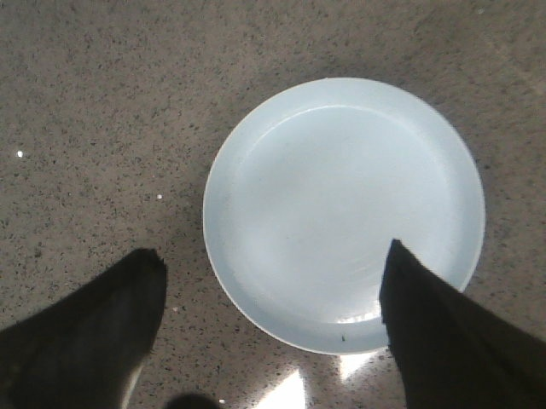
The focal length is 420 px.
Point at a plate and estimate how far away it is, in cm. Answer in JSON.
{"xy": [342, 166], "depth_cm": 29.7}
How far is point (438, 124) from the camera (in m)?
0.281
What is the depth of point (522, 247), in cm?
28.2
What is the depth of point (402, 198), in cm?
28.9
